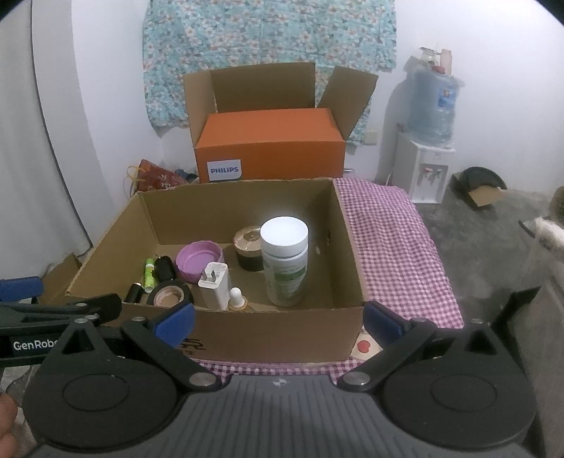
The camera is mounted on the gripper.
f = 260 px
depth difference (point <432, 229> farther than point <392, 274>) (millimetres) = 821
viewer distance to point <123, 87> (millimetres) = 921
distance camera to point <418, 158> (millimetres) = 1154
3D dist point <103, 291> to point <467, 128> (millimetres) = 1860
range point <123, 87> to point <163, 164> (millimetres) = 558
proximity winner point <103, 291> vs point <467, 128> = point <103, 291>
